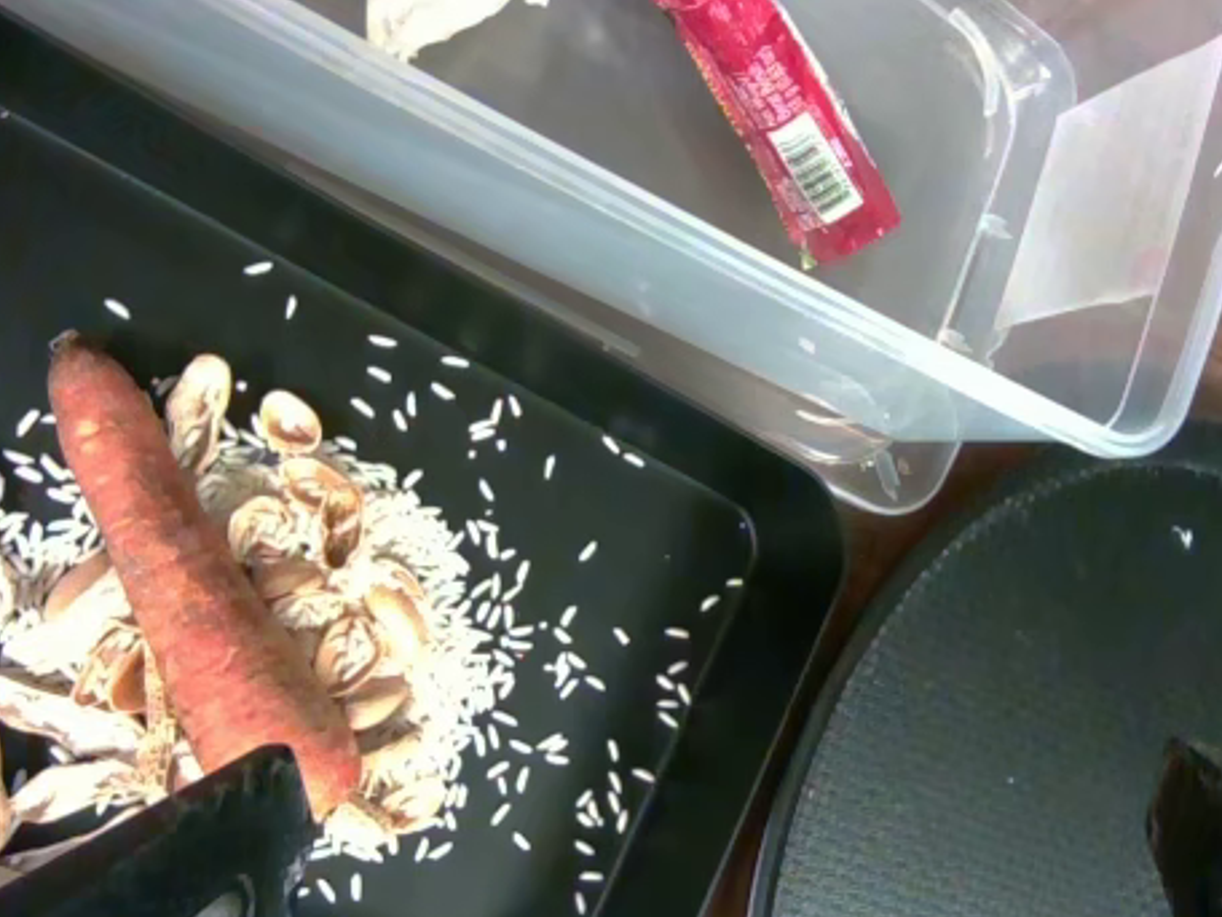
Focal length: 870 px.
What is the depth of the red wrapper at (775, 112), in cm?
26.4
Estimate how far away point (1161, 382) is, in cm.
20.9
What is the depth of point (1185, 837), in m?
0.089
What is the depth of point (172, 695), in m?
0.191
